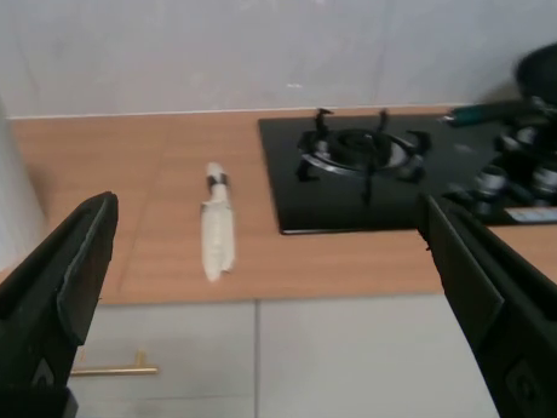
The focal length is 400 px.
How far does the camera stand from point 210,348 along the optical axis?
0.516m

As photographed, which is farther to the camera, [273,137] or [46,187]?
[273,137]

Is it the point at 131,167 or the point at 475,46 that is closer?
the point at 131,167

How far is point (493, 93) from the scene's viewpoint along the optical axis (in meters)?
0.962

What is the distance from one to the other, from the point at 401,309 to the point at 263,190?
0.252m

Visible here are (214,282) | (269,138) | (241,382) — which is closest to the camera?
(214,282)

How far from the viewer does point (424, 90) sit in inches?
36.96

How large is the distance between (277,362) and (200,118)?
1.730 feet

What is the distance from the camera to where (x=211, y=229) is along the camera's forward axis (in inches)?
19.81

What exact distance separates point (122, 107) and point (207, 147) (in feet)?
0.998

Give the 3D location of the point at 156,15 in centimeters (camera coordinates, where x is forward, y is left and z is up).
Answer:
(78.5, 24.8, 39.6)

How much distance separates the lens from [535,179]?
0.642 meters

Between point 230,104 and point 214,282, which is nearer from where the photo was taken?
point 214,282

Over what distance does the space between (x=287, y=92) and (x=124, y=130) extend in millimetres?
372

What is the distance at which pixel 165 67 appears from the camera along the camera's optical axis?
84.6cm

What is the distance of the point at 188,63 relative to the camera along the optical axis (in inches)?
33.30

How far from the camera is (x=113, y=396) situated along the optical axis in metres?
0.573

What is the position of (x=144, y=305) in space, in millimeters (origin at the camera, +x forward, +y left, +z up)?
(431, 150, -109)

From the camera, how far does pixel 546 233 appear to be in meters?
0.552

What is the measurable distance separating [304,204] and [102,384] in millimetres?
394

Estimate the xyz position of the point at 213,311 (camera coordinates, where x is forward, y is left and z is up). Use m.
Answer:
(0.462, 0.077, -0.122)

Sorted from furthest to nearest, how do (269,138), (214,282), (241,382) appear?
(269,138), (241,382), (214,282)

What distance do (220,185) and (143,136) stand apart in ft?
0.897
